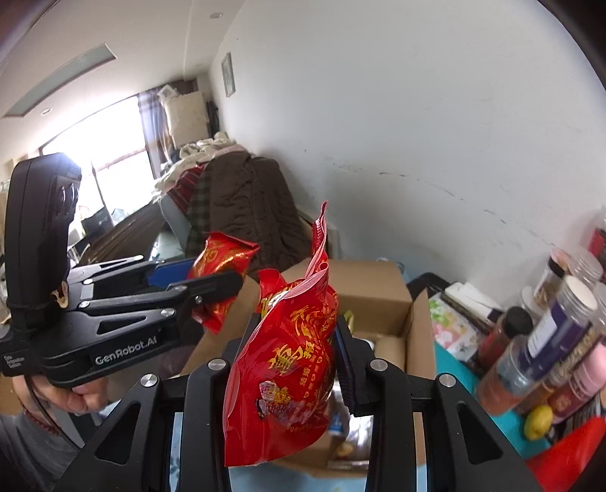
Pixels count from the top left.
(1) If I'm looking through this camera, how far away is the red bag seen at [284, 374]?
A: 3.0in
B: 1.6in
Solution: A
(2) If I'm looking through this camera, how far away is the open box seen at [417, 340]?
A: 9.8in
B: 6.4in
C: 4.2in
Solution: A
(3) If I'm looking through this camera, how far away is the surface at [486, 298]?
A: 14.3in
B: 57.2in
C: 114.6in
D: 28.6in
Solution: A
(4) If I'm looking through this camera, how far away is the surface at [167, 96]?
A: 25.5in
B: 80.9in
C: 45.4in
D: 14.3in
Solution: B
